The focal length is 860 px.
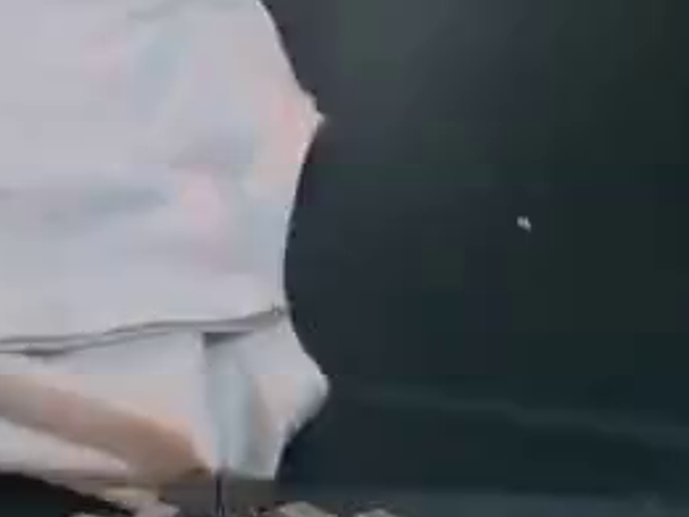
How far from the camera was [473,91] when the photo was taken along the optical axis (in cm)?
44.6

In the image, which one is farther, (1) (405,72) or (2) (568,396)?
(1) (405,72)

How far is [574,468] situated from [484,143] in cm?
18.0

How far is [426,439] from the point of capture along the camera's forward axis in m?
0.265

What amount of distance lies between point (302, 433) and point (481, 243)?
0.125 meters

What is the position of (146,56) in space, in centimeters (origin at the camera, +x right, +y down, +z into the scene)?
(-9.4, -9.6, 40.2)

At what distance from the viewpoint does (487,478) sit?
258 millimetres

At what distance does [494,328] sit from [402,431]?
0.203 ft

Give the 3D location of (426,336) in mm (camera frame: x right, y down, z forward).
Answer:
(26, 26, 301)

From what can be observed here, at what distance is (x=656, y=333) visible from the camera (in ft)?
1.061

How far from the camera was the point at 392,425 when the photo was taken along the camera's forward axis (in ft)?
0.874

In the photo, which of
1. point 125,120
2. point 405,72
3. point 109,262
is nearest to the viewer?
point 109,262

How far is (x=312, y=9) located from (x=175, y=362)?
0.997 ft

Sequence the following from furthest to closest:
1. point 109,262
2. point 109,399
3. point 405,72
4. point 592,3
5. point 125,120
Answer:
point 592,3, point 405,72, point 125,120, point 109,262, point 109,399

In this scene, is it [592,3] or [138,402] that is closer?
[138,402]

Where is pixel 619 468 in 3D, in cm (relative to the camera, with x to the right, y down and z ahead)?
(7.9, 6.2, 27.1)

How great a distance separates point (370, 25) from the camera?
0.491 m

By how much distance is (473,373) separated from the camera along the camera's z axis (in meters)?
0.291

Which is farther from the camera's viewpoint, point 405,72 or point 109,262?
point 405,72

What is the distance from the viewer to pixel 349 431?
0.262 metres

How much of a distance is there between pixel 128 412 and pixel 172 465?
0.019 meters

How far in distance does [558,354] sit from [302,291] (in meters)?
0.088

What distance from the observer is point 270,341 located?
271mm
